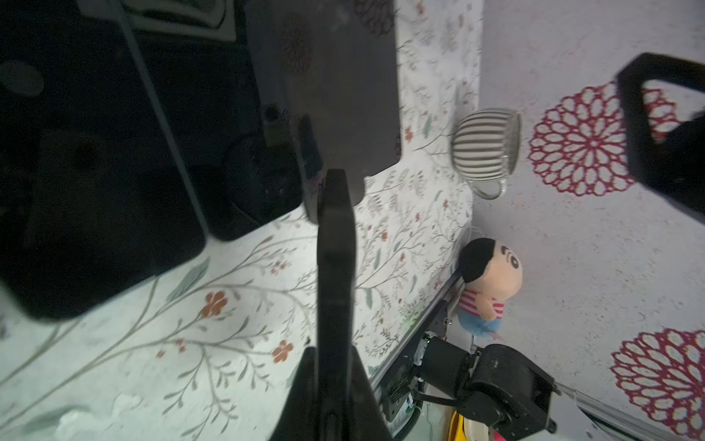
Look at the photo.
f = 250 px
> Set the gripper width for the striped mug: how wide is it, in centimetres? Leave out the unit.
10.6
